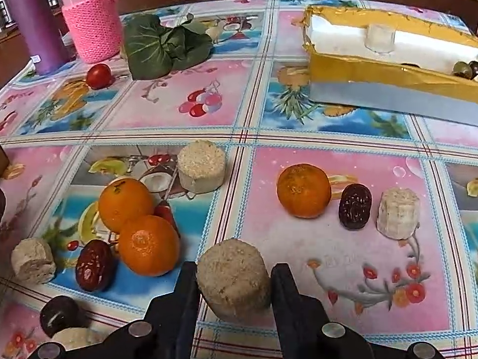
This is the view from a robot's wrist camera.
In order to be centred horizontally, the pink knitted bottle @ (90, 12) would have to be shifted to the right.
Vertical direction in the photo, the pink knitted bottle @ (90, 12) to the red date @ (95, 265): down.
Carrying the beige round chunk @ (235, 279) to the pale chunk @ (399, 214) means a horizontal move to the right in the frame.
